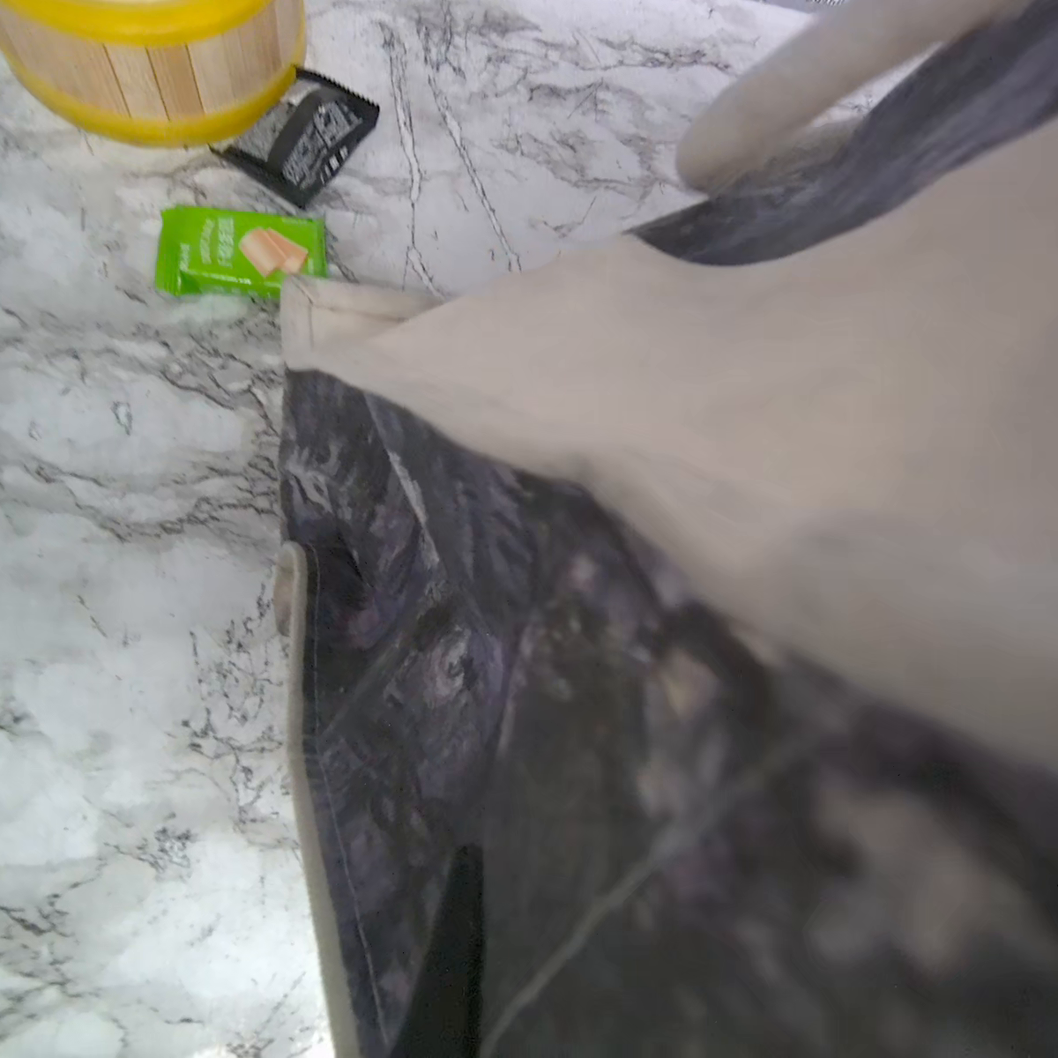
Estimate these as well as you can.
### Where would you grab the green packet at column 227, row 251, its right or left side, to pull it in toward the middle of the image?
right

### Suppose the lens faces north horizontally: is the black packet at column 291, row 152 more to the east or west of the image centre?
west

